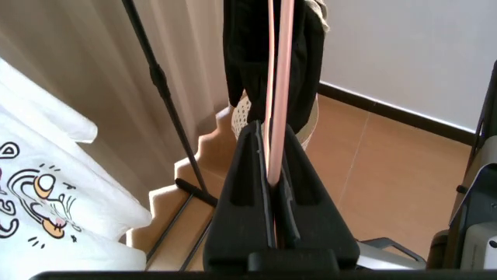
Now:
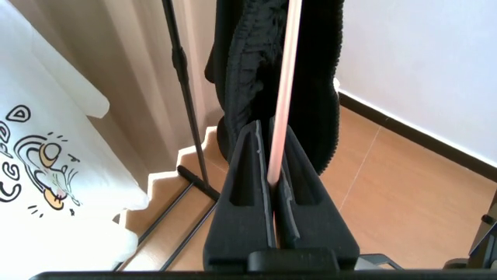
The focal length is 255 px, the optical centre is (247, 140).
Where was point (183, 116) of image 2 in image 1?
[174, 129]
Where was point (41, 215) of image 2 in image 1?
[43, 246]
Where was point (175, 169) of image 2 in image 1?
[173, 182]
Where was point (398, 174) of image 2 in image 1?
[393, 157]
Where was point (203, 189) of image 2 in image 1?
[204, 198]
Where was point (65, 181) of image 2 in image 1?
[64, 209]
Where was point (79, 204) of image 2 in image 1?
[80, 229]
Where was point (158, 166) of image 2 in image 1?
[156, 182]
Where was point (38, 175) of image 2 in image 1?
[35, 207]
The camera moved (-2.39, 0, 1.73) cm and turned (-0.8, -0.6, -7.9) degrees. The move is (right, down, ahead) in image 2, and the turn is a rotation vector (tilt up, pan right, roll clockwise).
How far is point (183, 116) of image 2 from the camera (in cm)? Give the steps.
Match in image 1: (174, 129)
Lens distortion: small
Corrected for the turn = (174, 129) rotated by (0.8, 0.6, 7.9) degrees = (179, 116)
Shift in x = 179 - 183 = -4 px, too small to triangulate
Estimated depth: about 117.2 cm
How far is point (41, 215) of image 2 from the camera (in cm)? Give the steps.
Match in image 1: (43, 246)
Lens distortion: small
Corrected for the turn = (43, 246) rotated by (0.8, 0.6, 7.9) degrees = (36, 213)
Shift in x = 36 - 41 = -5 px, too small to triangulate
Estimated depth: about 42.6 cm
